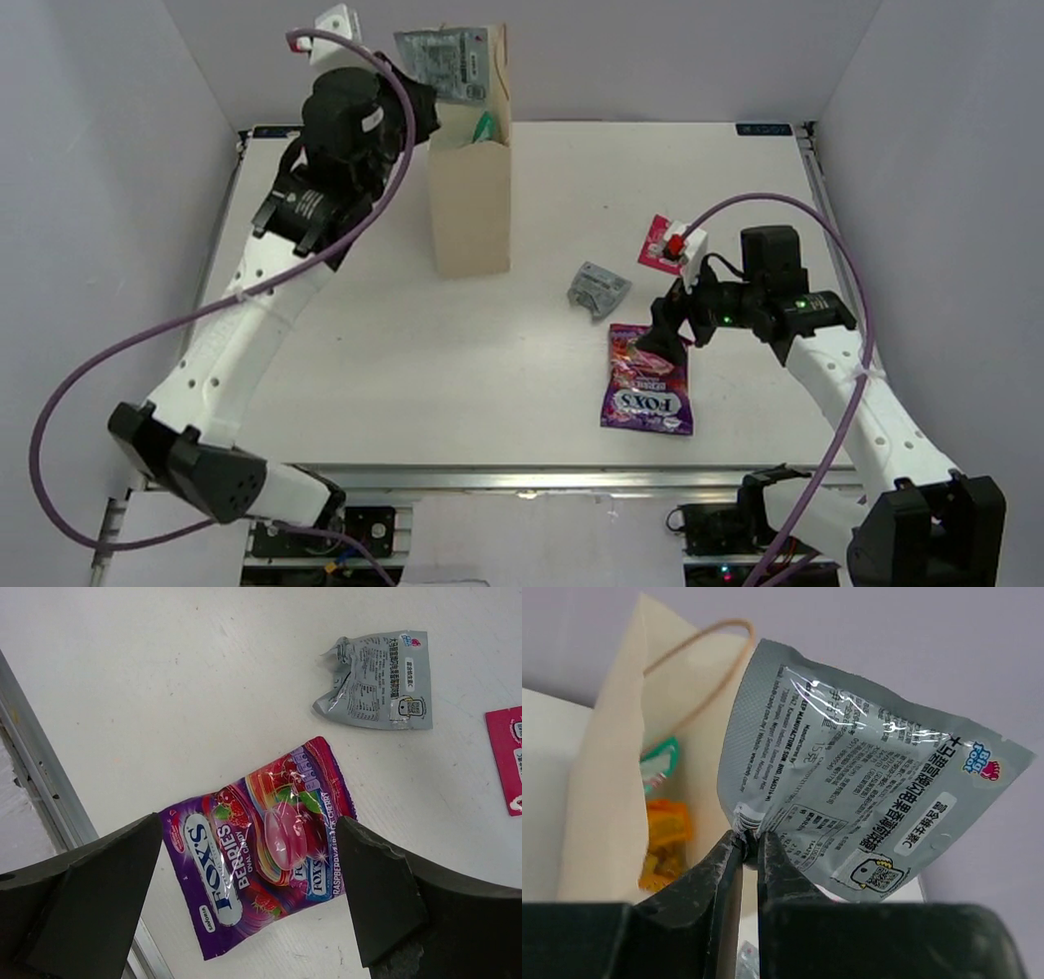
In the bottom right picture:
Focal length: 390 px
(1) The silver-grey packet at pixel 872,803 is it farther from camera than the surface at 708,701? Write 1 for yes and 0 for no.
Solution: 0
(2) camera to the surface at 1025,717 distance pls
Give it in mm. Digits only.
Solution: 729
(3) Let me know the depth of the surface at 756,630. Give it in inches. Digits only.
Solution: 20.8
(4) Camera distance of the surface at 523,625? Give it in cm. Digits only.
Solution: 49.0
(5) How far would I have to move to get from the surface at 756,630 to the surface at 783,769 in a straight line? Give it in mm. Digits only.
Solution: 448
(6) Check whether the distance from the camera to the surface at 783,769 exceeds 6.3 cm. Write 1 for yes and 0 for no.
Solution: 1
